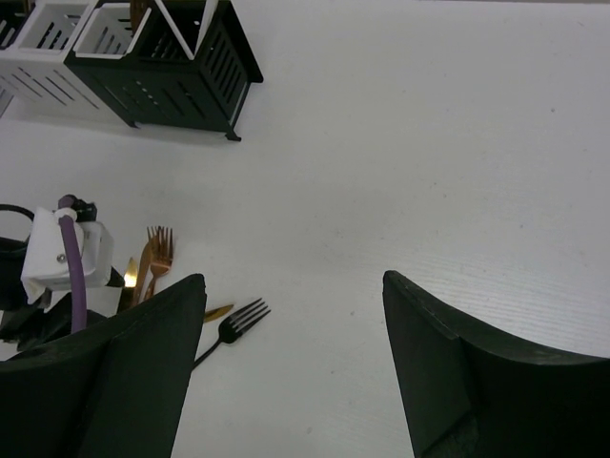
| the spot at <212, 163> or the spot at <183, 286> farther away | The spot at <212, 163>. |
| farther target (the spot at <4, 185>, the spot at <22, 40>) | The spot at <4, 185>. |
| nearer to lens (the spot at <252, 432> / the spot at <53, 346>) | The spot at <53, 346>. |
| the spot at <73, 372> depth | 66 mm. |
